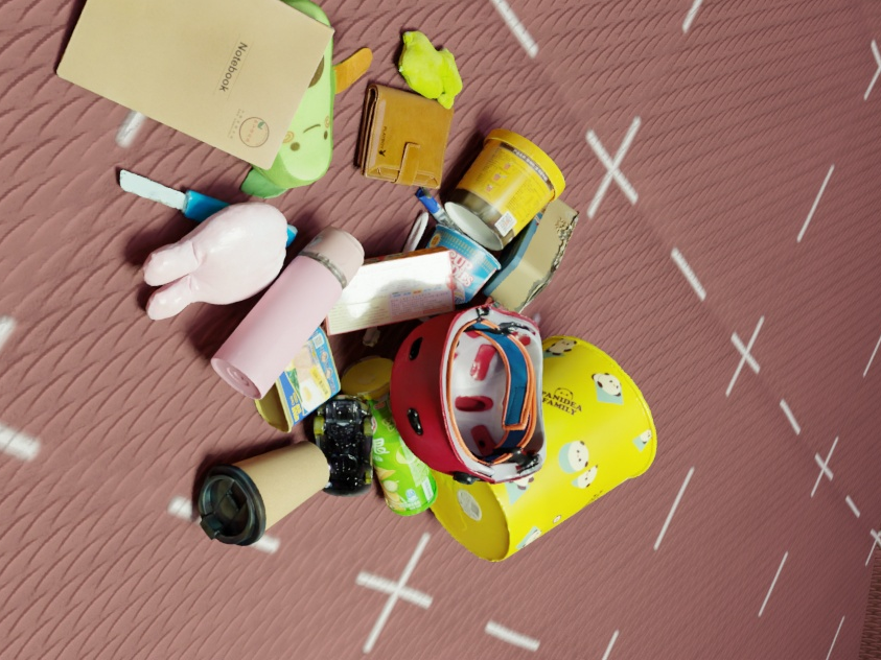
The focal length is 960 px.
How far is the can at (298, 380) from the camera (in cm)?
106.8
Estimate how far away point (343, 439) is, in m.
1.119
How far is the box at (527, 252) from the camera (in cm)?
124.6
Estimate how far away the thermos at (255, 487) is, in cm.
106.5
